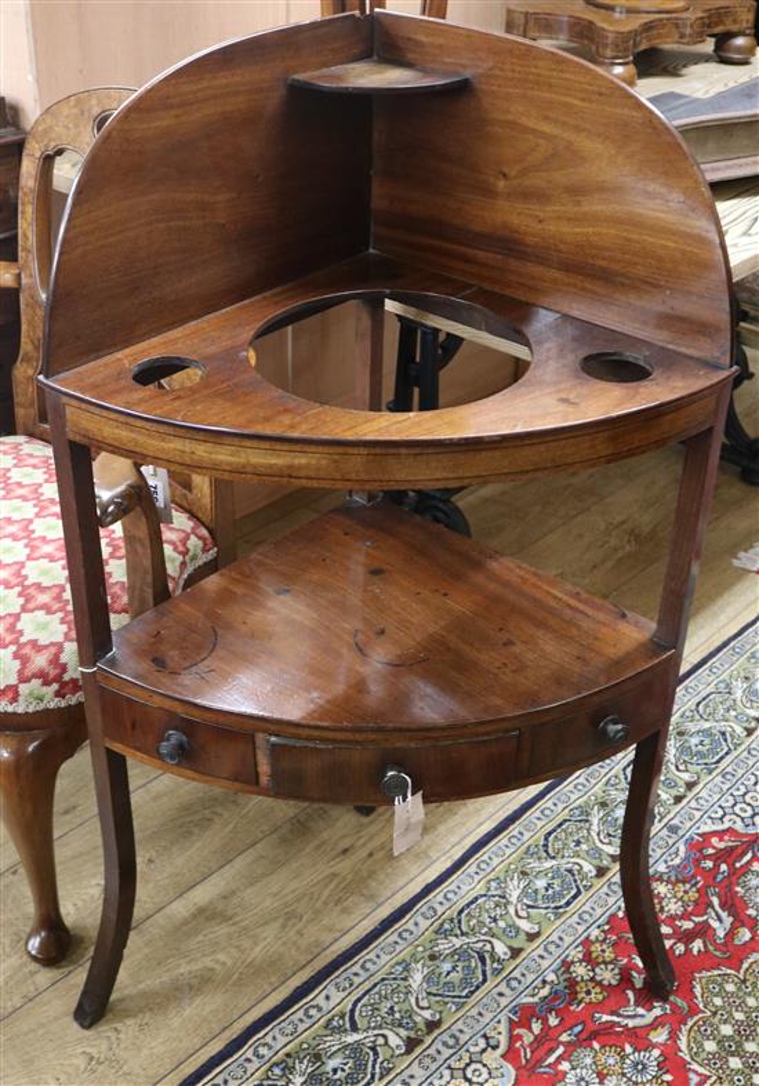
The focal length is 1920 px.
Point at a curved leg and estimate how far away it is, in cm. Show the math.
Pixel: (115, 883)
Endpoints: (93, 1024), (117, 754)
Apparent size = sqrt((117 - 93)^2 + (1024 - 754)^2) = 271 px
Actual size: about 28.1 cm
Depth = focal length * actual size / apparent size = 1920 * 28.1 / 271 = 199.1 cm
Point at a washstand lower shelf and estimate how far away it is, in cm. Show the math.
Pixel: (380, 669)
Endpoints: (98, 674), (674, 665)
Apparent size = sqrt((674 - 98)^2 + (674 - 665)^2) = 576 px
Actual size: about 56.4 cm
Depth = focal length * actual size / apparent size = 1920 * 56.4 / 576 = 188.0 cm
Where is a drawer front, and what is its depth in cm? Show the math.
Pixel: (371, 765)
Endpoints: (269, 773), (515, 765)
Apparent size = sqrt((515 - 269)^2 + (773 - 765)^2) = 246 px
Actual size: about 23.3 cm
Depth = focal length * actual size / apparent size = 1920 * 23.3 / 246 = 181.9 cm
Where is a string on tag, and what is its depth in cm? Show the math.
Pixel: (407, 818)
Endpoints: (400, 854), (407, 774)
Apparent size = sqrt((407 - 400)^2 + (854 - 774)^2) = 80 px
Actual size: about 7.6 cm
Depth = focal length * actual size / apparent size = 1920 * 7.6 / 80 = 182.4 cm
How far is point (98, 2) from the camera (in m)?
2.358
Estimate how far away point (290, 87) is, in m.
1.854
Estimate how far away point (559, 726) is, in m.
1.841
